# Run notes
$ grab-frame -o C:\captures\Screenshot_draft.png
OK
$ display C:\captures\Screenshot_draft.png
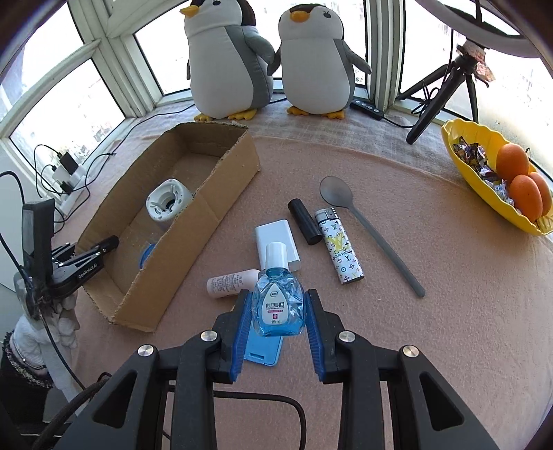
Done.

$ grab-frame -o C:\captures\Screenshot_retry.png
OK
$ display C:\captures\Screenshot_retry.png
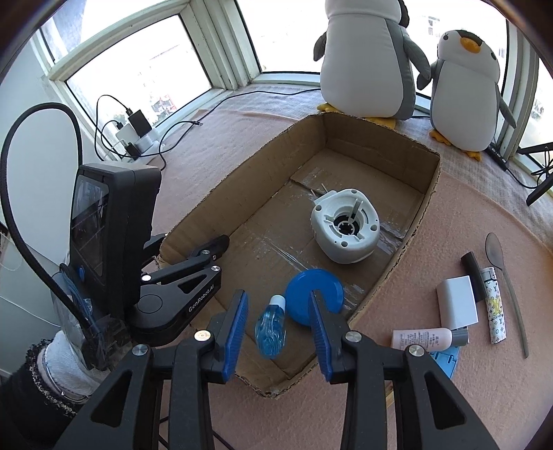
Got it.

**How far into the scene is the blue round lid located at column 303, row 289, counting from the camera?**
17.3 cm.

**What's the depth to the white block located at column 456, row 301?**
13.0 cm.

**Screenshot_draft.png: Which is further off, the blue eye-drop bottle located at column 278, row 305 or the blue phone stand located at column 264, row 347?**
The blue phone stand.

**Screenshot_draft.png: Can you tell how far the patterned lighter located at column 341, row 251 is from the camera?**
19.5 cm.

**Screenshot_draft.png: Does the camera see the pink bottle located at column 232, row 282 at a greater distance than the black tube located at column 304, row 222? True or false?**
False.

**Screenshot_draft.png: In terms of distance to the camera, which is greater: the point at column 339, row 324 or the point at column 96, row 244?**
The point at column 96, row 244.

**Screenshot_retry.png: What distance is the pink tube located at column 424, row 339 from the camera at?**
12.5 cm.

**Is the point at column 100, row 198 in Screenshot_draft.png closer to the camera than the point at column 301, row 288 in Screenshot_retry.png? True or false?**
False.

